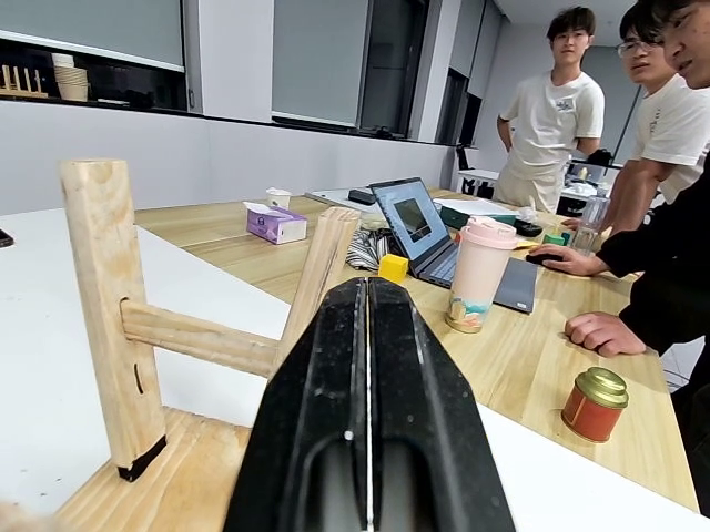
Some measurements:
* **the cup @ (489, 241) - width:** 7 cm
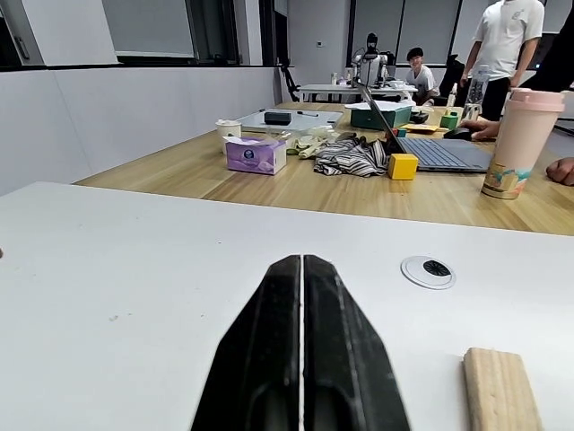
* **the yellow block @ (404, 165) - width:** 5 cm
